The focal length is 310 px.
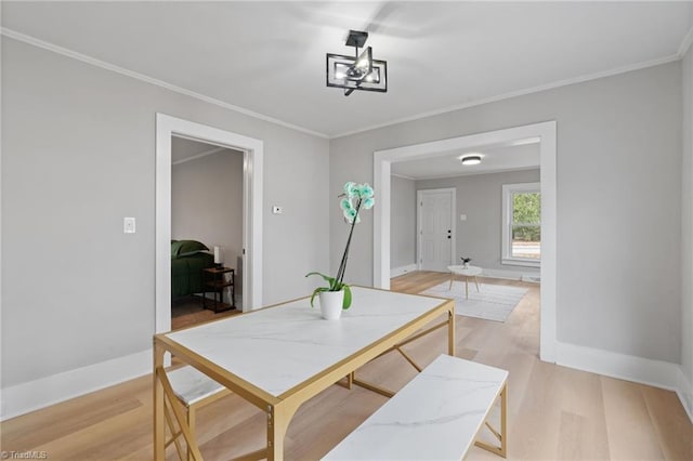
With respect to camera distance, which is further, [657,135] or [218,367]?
[657,135]

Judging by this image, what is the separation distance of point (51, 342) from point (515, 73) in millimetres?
3947

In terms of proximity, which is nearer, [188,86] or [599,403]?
[599,403]

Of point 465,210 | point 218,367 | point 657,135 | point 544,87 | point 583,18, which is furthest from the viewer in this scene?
point 465,210

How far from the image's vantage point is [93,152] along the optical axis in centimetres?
224

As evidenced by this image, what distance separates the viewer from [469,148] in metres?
3.13

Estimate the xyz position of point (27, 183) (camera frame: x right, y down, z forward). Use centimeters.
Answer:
(-207, -31, 198)

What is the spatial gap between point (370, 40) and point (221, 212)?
3653 millimetres

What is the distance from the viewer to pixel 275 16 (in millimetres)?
1793

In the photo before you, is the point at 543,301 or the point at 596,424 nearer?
the point at 596,424

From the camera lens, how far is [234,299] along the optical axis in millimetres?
4438

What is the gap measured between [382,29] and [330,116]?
157 cm

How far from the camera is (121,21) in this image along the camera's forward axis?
1.82 meters

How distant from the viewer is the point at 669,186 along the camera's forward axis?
2230 mm

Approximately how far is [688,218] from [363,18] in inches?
98.7

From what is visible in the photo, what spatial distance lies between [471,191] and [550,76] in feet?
15.8

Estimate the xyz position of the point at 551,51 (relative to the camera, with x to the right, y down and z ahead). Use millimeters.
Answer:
(1447, -1263, 2154)

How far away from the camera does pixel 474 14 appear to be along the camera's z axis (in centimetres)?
177

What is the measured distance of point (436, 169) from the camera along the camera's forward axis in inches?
261

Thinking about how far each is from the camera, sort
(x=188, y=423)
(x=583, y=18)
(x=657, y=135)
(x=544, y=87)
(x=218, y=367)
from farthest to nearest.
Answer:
(x=544, y=87)
(x=657, y=135)
(x=583, y=18)
(x=188, y=423)
(x=218, y=367)

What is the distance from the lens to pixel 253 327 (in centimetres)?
139

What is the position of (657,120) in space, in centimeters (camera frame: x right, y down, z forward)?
(231, -81, 226)

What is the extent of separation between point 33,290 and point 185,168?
3984mm
